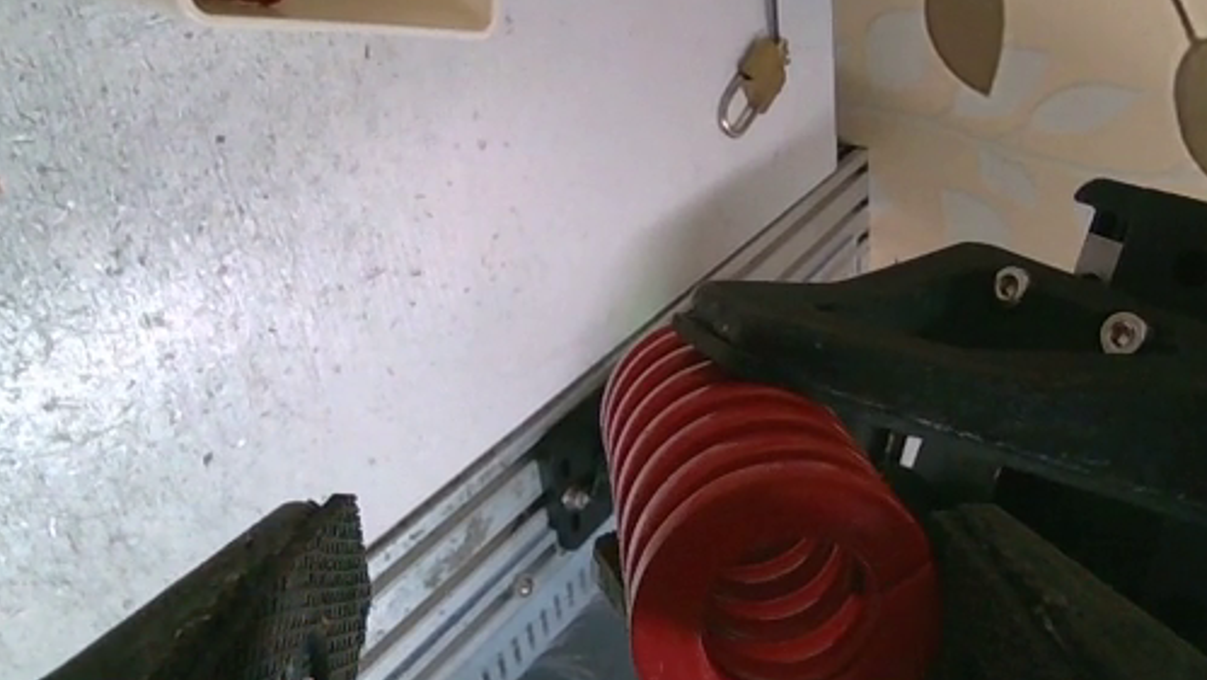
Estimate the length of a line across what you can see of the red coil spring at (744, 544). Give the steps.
Actual span: about 2.8 cm
Opposite edges: (623, 561), (915, 522)
Span in the image = sqrt((915 - 623)^2 + (561 - 522)^2) = 295 px
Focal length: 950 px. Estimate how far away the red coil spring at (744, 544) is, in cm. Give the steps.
Distance from the camera = focal length * actual span / span in the image = 950 * 2.8 / 295 = 9.0 cm
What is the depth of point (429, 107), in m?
0.38
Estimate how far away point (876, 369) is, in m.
0.10
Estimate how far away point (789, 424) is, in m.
0.10
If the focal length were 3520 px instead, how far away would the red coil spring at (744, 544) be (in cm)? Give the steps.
Distance from the camera = focal length * actual span / span in the image = 3520 * 2.8 / 295 = 33.4 cm
